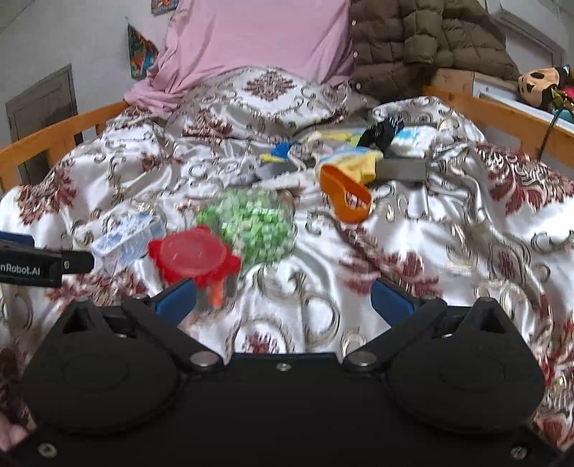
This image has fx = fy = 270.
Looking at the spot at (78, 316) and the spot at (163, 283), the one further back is the spot at (163, 283).
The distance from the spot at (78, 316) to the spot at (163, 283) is 21.1 cm.
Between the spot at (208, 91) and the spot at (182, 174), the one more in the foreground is the spot at (182, 174).
